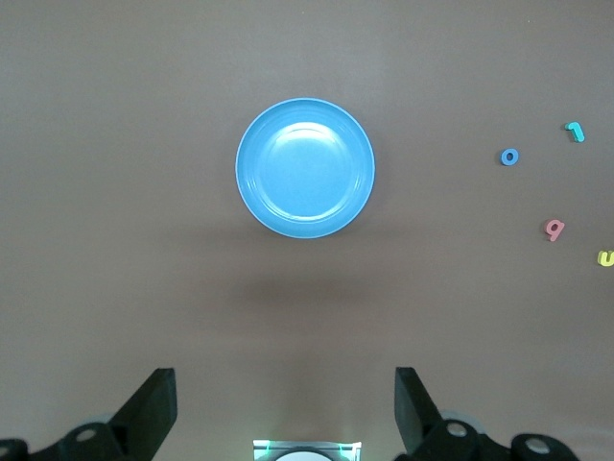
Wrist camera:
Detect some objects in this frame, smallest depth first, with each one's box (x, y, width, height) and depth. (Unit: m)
1. blue plate: [236, 98, 139, 140]; 0.547 m
2. blue letter o: [501, 148, 18, 18]; 0.547 m

